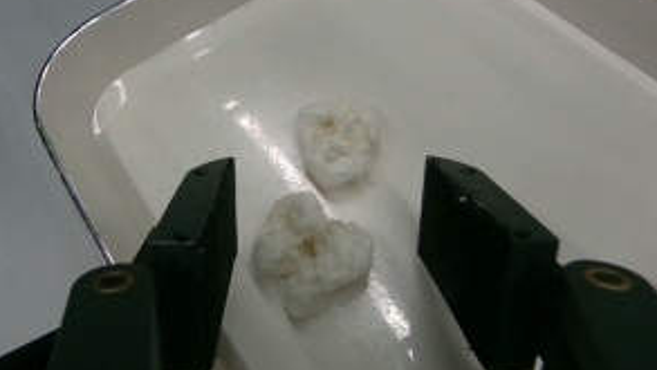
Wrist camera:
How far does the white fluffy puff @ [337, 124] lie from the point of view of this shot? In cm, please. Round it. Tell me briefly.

Looks like 12 cm.

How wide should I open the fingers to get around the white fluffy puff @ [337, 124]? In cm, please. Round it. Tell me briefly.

Something like 2 cm.

